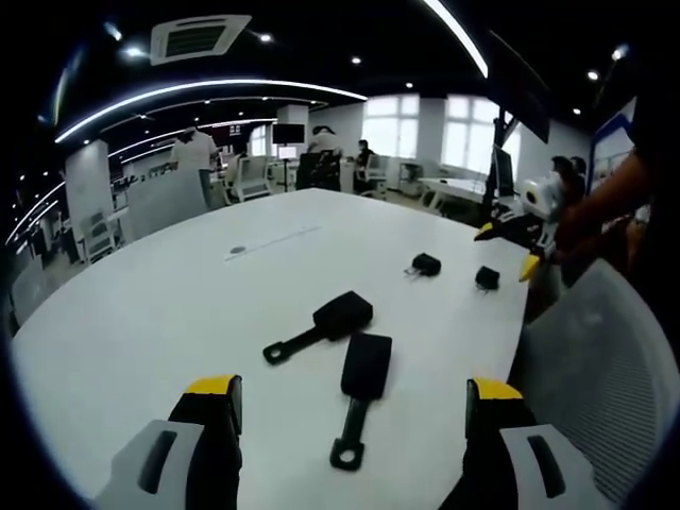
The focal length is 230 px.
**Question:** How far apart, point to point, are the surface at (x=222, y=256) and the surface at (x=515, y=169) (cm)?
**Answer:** 382.7 cm

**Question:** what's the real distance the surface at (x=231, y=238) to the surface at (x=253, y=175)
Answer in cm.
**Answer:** 244.9 cm

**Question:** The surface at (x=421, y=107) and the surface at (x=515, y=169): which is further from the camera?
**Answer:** the surface at (x=421, y=107)

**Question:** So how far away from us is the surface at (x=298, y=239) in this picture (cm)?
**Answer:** 57.5 cm

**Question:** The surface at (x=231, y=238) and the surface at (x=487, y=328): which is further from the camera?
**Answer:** the surface at (x=231, y=238)

